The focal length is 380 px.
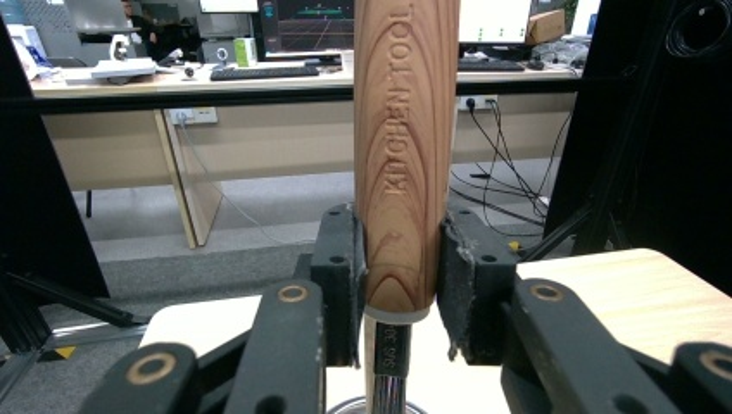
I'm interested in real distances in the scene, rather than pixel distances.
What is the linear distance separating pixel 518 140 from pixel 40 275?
179.0 cm

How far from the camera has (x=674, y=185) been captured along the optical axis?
1.182 m

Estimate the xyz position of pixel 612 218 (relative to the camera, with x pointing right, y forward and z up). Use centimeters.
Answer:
(92.0, 139.4, -4.1)

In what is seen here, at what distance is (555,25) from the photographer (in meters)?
1.680

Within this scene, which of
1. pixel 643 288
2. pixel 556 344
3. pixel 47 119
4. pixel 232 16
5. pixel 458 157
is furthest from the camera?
pixel 232 16

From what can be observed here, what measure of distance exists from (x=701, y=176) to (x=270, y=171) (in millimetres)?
1419

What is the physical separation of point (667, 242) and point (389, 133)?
1.530 meters

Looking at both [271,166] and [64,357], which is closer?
[64,357]

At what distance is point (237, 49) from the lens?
5.172ft

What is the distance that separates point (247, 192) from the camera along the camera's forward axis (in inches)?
77.44

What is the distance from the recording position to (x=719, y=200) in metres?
1.053

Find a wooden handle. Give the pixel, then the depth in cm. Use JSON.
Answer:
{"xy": [401, 156], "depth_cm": 8.8}

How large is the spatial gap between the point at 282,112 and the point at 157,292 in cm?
77.2

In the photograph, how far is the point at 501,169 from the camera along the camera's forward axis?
2.016 m

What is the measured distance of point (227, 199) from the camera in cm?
188.0

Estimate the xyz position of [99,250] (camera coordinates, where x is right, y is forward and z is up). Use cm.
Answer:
(-107.0, 149.0, -17.5)

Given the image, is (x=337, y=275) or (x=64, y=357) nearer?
(x=337, y=275)

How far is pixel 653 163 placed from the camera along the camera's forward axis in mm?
1243
